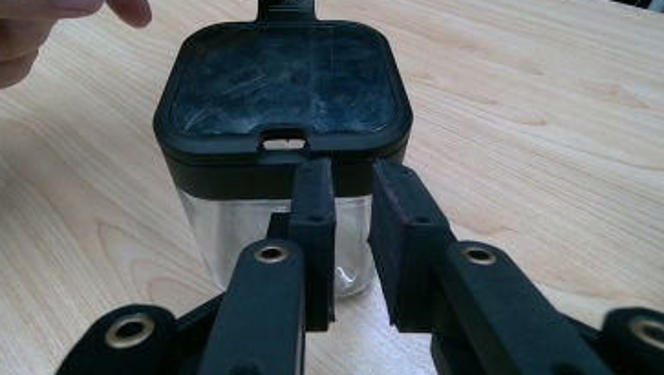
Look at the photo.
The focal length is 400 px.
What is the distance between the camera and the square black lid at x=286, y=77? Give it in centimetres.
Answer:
Around 12.0cm.
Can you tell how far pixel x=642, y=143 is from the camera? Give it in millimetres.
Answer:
About 241mm from the camera.
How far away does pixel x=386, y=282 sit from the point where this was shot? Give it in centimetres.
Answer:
Looks like 8.4cm.
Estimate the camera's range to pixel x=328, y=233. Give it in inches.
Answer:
Around 2.8in.
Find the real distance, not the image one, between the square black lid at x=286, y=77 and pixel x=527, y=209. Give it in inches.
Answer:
About 5.8in, straight-line.
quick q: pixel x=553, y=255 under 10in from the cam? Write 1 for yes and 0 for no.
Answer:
1
